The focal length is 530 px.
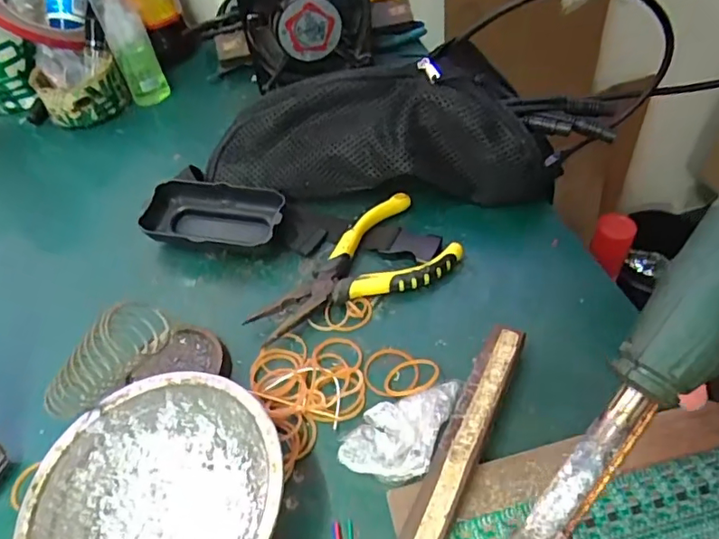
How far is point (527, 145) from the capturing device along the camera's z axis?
36.9cm

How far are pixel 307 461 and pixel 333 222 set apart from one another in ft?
0.602

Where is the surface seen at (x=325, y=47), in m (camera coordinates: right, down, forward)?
(-0.032, -0.210, 0.505)

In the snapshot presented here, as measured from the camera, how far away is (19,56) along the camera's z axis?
52.5 cm

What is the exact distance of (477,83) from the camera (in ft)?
1.241

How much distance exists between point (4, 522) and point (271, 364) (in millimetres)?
169

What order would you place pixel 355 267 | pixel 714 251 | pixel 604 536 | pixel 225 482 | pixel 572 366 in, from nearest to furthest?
pixel 714 251
pixel 604 536
pixel 225 482
pixel 572 366
pixel 355 267

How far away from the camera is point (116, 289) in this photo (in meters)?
0.791

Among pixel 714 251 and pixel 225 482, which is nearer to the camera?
pixel 714 251

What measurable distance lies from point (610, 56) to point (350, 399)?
78.3 centimetres

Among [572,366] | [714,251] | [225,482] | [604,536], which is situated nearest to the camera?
[714,251]

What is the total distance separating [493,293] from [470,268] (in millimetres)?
25

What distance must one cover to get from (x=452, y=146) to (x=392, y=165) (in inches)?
1.77

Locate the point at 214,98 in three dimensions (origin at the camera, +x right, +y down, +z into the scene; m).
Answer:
(-0.148, -0.175, 0.546)

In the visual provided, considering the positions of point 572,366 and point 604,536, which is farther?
point 572,366

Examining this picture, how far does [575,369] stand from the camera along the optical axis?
12.67 inches

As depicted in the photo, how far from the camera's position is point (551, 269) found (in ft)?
1.225

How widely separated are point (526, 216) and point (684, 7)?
0.727 meters

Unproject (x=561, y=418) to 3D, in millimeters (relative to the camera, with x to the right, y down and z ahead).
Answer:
(115, 84, 304)

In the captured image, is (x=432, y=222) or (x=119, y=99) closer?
(x=432, y=222)

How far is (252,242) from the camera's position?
16.40 inches

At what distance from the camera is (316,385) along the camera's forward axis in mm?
325

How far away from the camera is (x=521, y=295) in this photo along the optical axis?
366 mm
